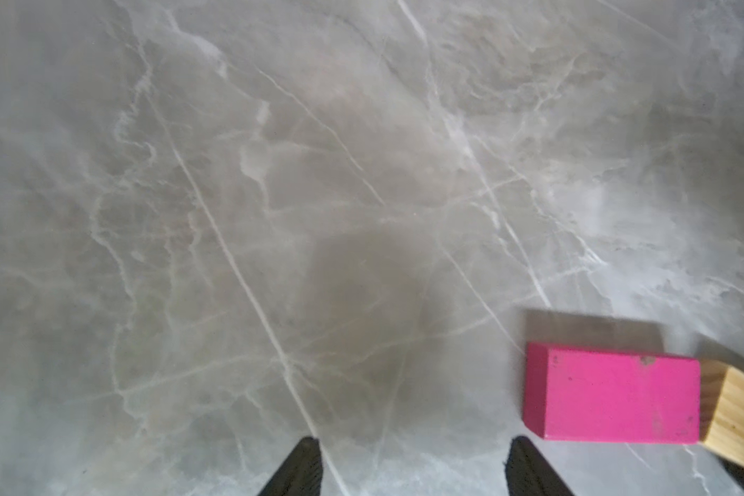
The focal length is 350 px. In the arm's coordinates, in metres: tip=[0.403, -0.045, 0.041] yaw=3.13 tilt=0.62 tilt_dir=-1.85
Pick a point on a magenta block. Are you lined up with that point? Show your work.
Magenta block: pixel (596, 396)
Going straight down, the gripper lands at: (398, 425)
Gap right in the image ≈ 0.065 m
Gap up in the image ≈ 0.011 m
Image right, in the arm's axes = (cos(yaw), sin(yaw)) = (cos(3.13), sin(3.13)) = (-1.000, 0.012)
Image up, in the arm's axes = (-sin(yaw), cos(yaw)) = (-0.012, -1.000)
Move = gap right × image right + gap up × image up = 0.065 × (-1.000, 0.012) + 0.011 × (-0.012, -1.000) = (-0.065, -0.010) m
Target = tip + move = (0.403, -0.045) + (-0.065, -0.010) = (0.338, -0.055) m
Distance to move = √((-0.065)² + (-0.010)²) = 0.066 m
Lined up (within 0.02 m)? 0.066 ≥ 0.02, so no
